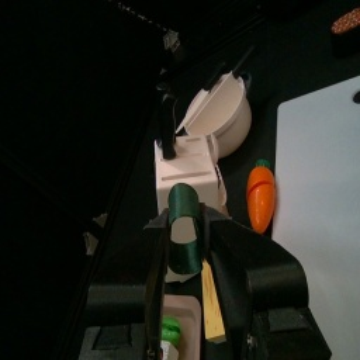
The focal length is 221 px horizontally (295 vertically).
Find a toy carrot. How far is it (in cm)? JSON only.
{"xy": [260, 197], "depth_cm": 28.0}
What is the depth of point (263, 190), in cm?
28.2
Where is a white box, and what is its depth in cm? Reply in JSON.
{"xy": [190, 169], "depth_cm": 23.9}
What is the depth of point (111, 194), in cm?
55.4
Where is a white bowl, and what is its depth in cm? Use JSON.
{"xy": [221, 112], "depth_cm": 38.7}
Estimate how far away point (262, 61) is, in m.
0.473
